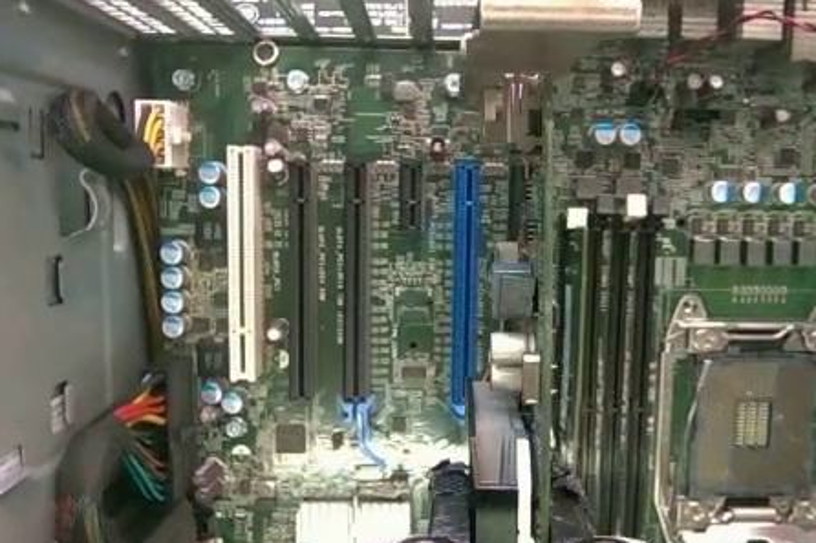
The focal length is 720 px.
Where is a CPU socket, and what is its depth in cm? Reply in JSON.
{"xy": [754, 426], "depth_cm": 28.6}
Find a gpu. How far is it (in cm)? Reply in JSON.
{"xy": [500, 542], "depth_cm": 12.8}
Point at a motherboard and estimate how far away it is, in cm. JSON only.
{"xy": [410, 313], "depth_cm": 27.6}
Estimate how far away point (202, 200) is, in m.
0.261
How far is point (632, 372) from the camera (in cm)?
28.1
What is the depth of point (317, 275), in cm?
27.2
